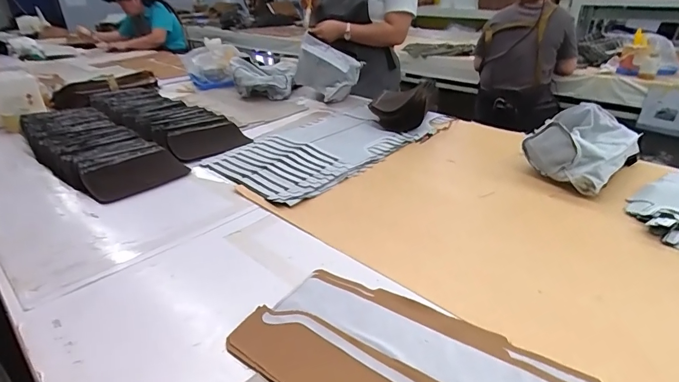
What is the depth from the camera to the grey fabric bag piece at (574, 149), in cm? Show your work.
Opposite edges: (543, 176), (613, 115)
Real span across the line of sight ≈ 22.8 cm
Span in the image = √((613 - 543)² + (176 - 115)²) = 93 px
Focal length ≈ 400 px
Depth = focal length · real span / span in the image = 400 · 22.8 / 93 = 98.1 cm
